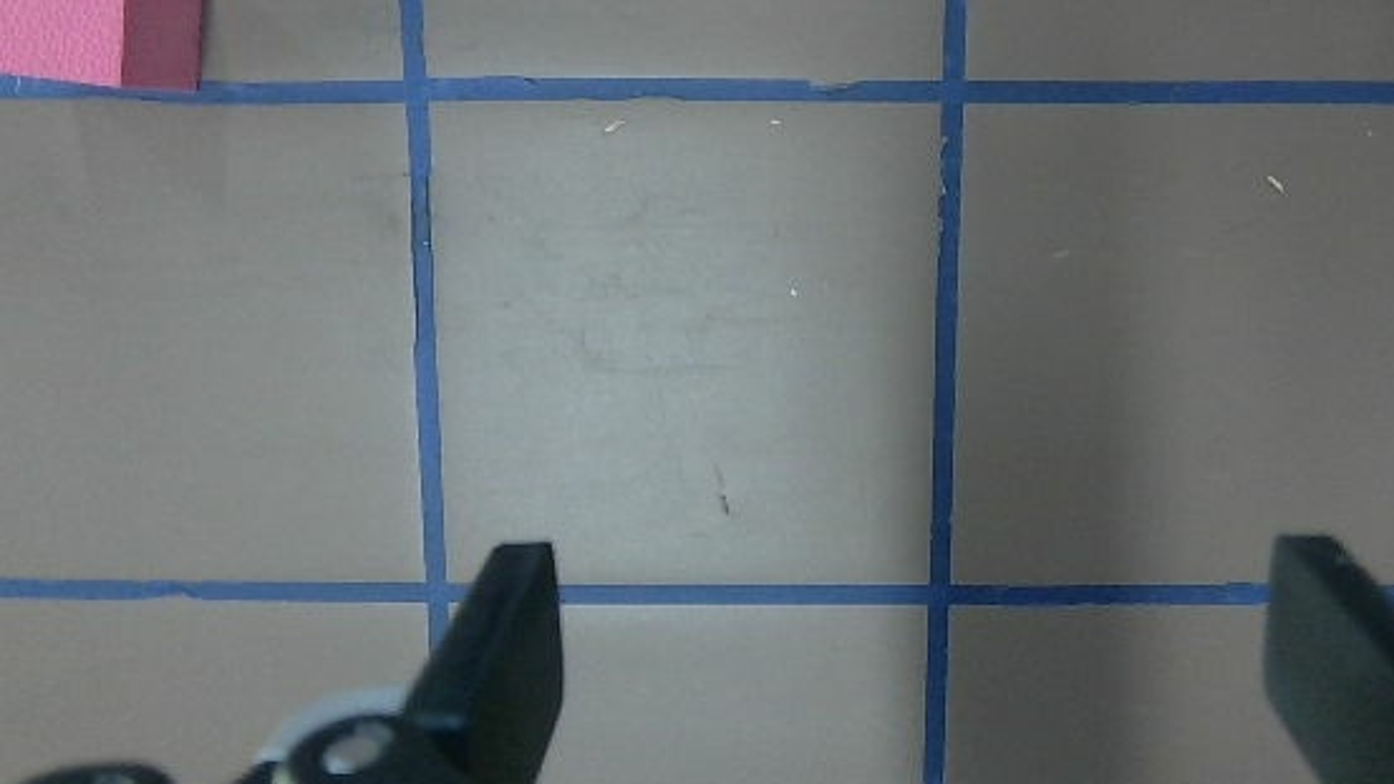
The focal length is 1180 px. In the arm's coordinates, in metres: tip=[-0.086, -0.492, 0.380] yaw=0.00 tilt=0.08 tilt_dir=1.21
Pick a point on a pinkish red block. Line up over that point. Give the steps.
Pinkish red block: pixel (97, 6)
Going straight down, the gripper lands at: (849, 248)
Gap right in the image ≈ -0.296 m
Gap up in the image ≈ 0.107 m
Image right, in the arm's axes = (cos(yaw), sin(yaw)) = (cos(0.00), sin(0.00)) = (1.000, 0.000)
Image up, in the arm's axes = (-sin(yaw), cos(yaw)) = (0.000, 1.000)
Move = gap right × image right + gap up × image up = -0.296 × (1.000, 0.000) + 0.107 × (0.000, 1.000) = (-0.296, 0.107) m
Goal = tip + move = (-0.086, -0.492) + (-0.296, 0.107) = (-0.382, -0.385) m
Distance to move = √((-0.296)² + 0.107²) = 0.315 m
Already lined up (within 0.02 m)? 0.315 ≥ 0.02, so no
